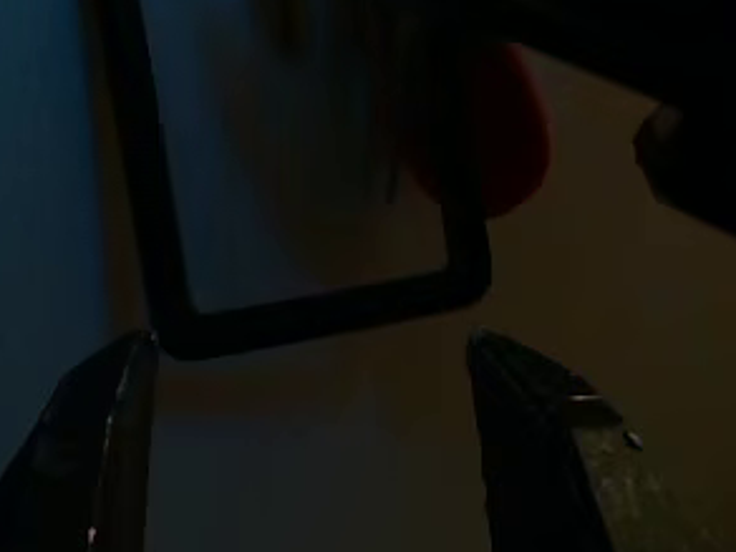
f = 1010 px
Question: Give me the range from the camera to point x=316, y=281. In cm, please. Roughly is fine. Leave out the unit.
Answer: 22

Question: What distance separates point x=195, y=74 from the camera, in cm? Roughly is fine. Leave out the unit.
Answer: 19

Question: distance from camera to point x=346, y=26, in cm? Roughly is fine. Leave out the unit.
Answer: 21

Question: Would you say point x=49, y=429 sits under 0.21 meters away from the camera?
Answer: Yes.

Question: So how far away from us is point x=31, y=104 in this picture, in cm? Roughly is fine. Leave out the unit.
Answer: 17

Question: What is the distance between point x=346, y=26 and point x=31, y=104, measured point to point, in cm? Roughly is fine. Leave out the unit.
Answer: 7

